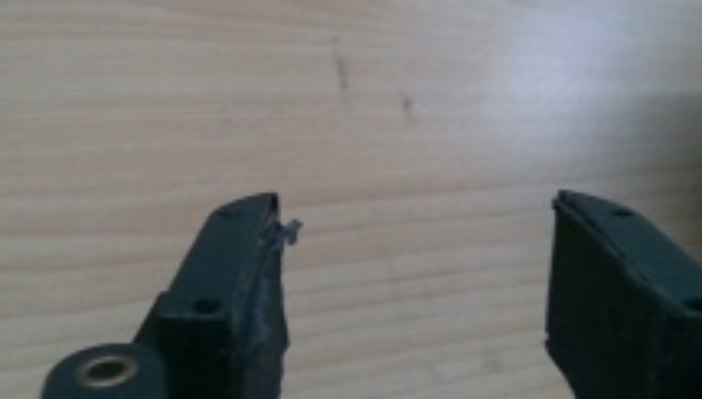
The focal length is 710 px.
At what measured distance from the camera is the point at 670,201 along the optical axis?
23.4 centimetres

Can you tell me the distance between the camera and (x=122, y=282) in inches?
7.38

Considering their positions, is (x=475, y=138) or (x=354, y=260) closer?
(x=354, y=260)

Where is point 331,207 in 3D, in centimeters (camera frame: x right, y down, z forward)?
(-0.6, 0.3, 21.3)

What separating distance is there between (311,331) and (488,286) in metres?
0.053

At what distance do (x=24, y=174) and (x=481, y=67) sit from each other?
164mm

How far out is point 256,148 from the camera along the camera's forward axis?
0.226 meters

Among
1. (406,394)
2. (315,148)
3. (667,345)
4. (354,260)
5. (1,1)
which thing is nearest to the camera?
(667,345)

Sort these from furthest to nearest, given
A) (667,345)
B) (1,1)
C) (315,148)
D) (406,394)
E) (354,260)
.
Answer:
(1,1), (315,148), (354,260), (406,394), (667,345)

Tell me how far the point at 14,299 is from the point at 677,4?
0.959 feet

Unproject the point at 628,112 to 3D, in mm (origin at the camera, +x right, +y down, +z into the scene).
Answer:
(102, -32, 263)

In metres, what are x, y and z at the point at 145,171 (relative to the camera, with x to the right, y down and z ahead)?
(-0.062, -0.008, 0.214)

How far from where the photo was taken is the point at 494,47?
0.279 metres

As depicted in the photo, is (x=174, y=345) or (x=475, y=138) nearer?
(x=174, y=345)

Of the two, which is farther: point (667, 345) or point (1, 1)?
point (1, 1)

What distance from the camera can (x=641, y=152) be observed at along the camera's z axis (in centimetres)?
24.8

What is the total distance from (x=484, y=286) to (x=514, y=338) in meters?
0.018

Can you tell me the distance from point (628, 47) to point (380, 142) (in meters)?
0.125

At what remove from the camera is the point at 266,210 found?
97mm

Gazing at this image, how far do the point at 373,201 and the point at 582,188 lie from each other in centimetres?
7.0

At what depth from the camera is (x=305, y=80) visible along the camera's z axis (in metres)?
0.251

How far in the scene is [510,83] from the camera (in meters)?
0.265

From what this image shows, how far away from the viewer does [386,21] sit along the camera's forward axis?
28.1cm
